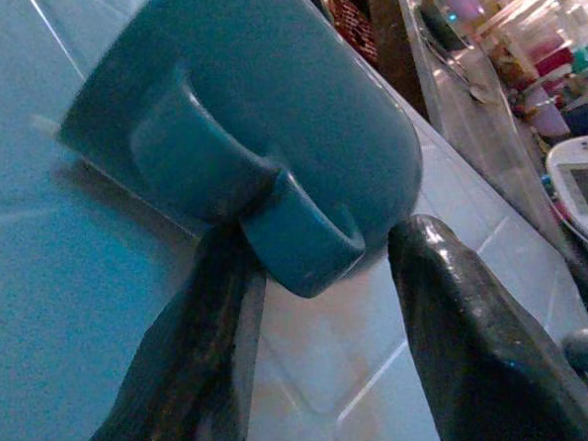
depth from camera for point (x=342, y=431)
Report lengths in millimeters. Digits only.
150
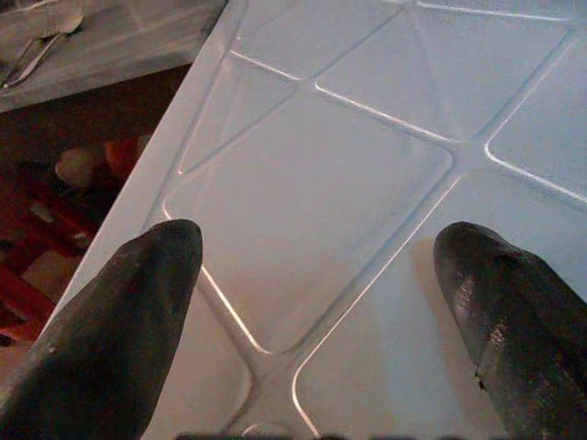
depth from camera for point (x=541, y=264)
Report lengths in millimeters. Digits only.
71
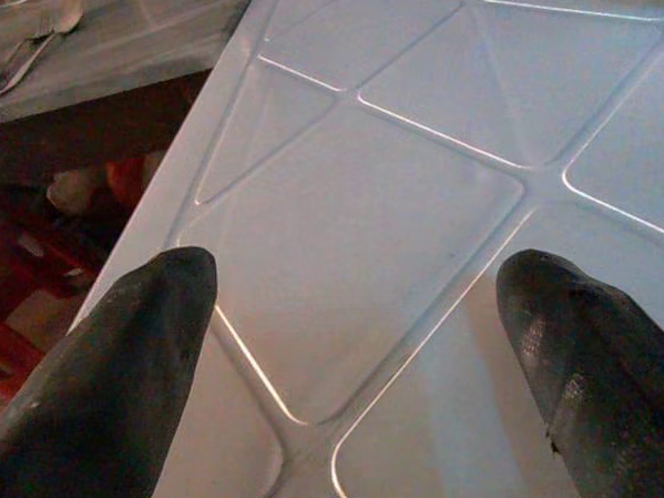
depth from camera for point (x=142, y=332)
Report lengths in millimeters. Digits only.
68
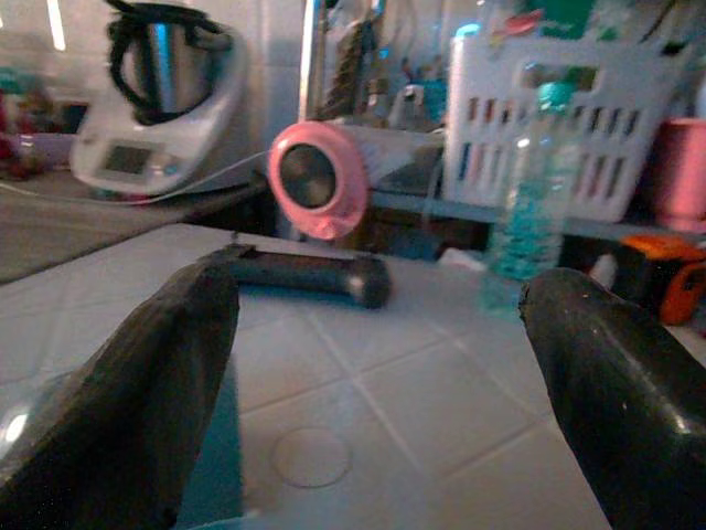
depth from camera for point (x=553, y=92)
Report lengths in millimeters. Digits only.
376
